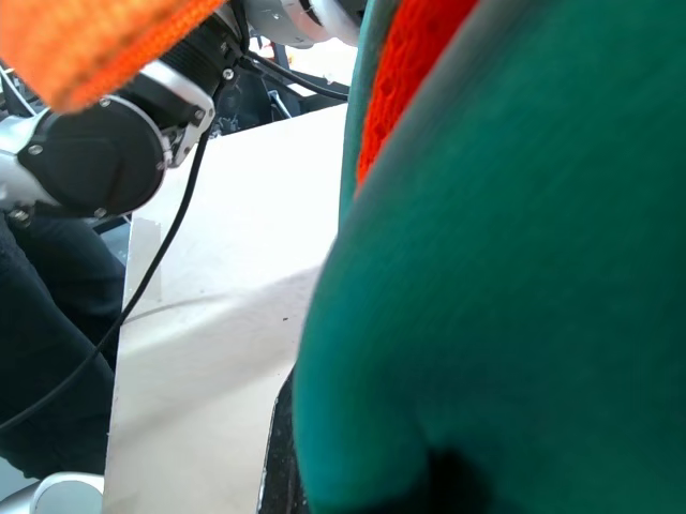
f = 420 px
the surface at <575, 64> ↔ the surface at <219, 91> distance	24.3 cm.
the surface at <286, 241> depth from viewpoint	41.7 cm.
the surface at <541, 268> depth value	5.0 cm.
Distance (the surface at <286, 241>, the surface at <262, 291>)	7.1 cm.
the surface at <262, 291> camera distance	36.4 cm.
the surface at <498, 182> depth value	4.8 cm.
